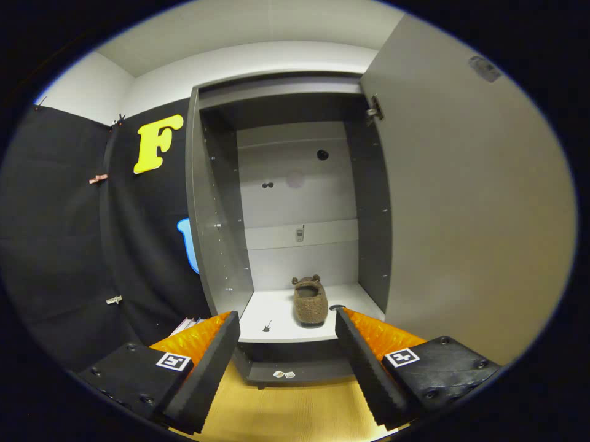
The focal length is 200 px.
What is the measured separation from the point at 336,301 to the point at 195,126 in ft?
1.892

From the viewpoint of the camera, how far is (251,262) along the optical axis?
0.619 metres

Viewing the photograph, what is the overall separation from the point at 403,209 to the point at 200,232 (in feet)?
1.114

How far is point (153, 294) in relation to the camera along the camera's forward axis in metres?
0.696

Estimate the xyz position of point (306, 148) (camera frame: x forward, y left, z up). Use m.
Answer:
(0.592, -0.039, 0.259)

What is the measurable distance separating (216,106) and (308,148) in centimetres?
34.5

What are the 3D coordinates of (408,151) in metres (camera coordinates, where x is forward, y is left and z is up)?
(0.240, -0.163, 0.115)

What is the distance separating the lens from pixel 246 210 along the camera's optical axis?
0.609 m

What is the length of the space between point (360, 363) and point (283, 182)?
57.6 cm

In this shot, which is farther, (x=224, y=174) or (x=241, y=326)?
(x=224, y=174)

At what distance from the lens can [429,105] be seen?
0.157 metres

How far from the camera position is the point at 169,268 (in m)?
0.707

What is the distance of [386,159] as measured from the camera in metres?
0.314

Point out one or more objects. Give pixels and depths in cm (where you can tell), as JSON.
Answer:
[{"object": "grey shoe cabinet", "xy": [216, 245], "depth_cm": 37.9}, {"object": "wooden floor", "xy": [289, 411]}, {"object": "brown fuzzy slipper", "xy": [310, 301], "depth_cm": 39.4}]

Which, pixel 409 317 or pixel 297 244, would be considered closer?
pixel 409 317

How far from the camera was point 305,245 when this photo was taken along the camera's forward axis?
617 millimetres

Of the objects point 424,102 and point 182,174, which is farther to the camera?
point 182,174

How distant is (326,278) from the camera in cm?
62.6
